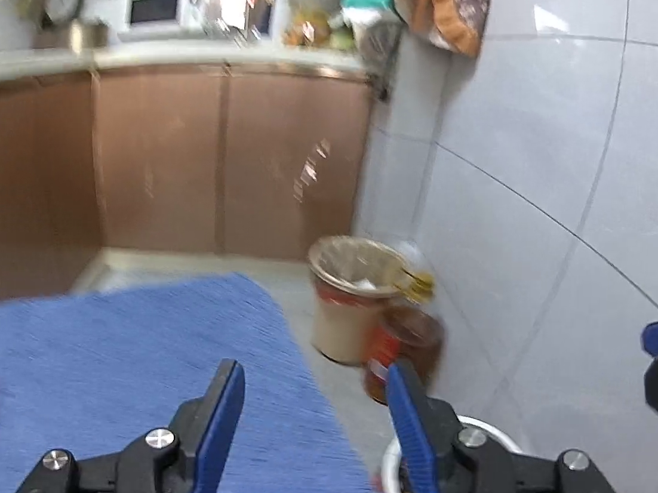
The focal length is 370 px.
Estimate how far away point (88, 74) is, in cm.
85.6
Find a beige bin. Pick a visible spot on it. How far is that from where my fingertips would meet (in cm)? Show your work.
Where the fingertips would meet: pixel (316, 367), depth ≈ 13.1 cm
Beige bin: pixel (356, 261), depth ≈ 107.0 cm
Forward = object depth − fingertip depth = 107.0 − 13.1 = 93.9 cm
Right of the fingertips ≈ 11.5 cm
Down from the fingertips ≈ -6.5 cm
Total distance = √(forward² + right² + down²) = √(93.9² + 11.5² + (-6.5)²) = 94.8 cm
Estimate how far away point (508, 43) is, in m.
0.556
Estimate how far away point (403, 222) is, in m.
1.065
